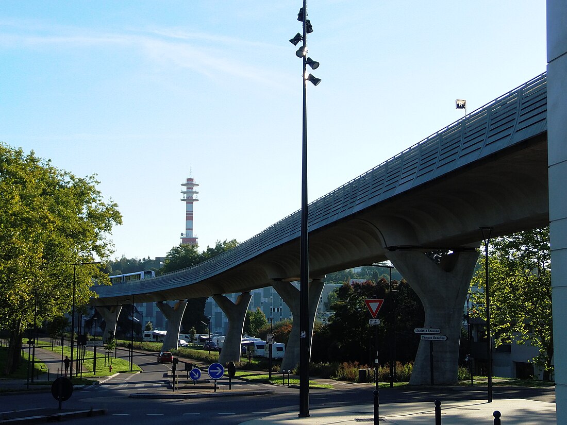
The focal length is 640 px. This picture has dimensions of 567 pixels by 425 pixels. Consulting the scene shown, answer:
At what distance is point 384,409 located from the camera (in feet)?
63.6

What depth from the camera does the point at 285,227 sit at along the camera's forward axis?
43719 mm

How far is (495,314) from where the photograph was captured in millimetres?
42000

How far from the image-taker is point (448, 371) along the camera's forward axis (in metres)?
32.0

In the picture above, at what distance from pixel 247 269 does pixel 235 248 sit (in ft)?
9.17

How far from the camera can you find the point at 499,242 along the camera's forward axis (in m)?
42.4

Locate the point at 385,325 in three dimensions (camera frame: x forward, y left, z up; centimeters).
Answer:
(6097, -973, -1079)

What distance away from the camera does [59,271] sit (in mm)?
44438

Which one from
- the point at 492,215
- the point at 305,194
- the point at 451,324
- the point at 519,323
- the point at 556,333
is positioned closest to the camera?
the point at 556,333

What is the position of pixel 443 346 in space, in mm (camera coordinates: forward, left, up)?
(32062, -8047, -6764)

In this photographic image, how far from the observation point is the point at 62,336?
73375mm

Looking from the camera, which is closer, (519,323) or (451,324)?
(451,324)

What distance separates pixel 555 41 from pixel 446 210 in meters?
20.5

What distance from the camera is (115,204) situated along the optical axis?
192 ft

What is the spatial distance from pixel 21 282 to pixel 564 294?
32376mm

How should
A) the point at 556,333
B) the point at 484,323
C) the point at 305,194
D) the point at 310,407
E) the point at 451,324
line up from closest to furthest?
1. the point at 556,333
2. the point at 305,194
3. the point at 310,407
4. the point at 451,324
5. the point at 484,323

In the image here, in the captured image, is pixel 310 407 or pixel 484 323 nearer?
pixel 310 407

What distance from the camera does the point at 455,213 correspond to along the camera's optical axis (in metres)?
29.3

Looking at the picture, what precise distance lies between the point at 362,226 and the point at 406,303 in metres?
31.5

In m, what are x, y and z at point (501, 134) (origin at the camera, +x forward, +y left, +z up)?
(21.38, -7.30, 2.61)

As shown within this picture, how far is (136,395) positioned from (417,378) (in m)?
13.9

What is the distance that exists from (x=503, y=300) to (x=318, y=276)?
16255 mm

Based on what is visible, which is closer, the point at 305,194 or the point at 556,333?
the point at 556,333
